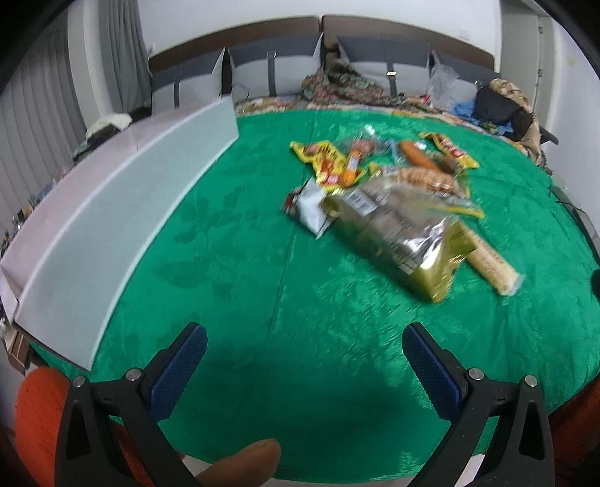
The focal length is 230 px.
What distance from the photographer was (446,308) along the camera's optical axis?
0.526ft

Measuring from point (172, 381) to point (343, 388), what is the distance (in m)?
0.105

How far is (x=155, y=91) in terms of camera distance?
39.59 inches

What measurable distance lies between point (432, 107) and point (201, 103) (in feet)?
3.660

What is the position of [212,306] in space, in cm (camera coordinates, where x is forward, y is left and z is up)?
(17.7, 7.4, -4.0)

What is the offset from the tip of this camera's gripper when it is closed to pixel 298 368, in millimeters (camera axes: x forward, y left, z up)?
(12, 3, -39)

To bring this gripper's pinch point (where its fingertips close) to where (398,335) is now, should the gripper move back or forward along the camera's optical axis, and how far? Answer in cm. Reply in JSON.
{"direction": "forward", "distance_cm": 2.1}

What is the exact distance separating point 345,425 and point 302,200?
18.7 cm

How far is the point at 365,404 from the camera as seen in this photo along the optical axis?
12.3cm

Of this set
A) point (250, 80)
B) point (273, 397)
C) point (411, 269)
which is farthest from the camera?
point (250, 80)

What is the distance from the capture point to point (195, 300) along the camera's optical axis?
7.13 inches

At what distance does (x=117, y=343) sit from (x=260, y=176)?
27.0 cm

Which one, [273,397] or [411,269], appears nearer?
[273,397]

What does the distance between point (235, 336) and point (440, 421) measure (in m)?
0.161

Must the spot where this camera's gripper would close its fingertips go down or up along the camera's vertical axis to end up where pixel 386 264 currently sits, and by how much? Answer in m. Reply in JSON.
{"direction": "up", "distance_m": 0.030}

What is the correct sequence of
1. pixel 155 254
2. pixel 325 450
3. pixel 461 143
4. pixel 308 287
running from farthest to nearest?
pixel 461 143 → pixel 155 254 → pixel 308 287 → pixel 325 450

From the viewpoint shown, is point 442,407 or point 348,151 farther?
point 348,151

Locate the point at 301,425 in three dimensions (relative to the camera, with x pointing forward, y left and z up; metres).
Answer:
(0.117, 0.001, -0.105)

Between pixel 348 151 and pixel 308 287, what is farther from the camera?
pixel 348 151

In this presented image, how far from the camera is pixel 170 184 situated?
0.252 m

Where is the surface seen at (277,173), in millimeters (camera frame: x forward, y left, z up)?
(307, 36, 118)

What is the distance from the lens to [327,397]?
0.129 m

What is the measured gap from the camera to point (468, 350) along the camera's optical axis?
0.134m

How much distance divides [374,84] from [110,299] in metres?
1.328

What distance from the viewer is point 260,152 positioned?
1.187ft

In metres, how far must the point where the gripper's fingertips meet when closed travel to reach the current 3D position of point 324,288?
0.056

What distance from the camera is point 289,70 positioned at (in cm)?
95.8
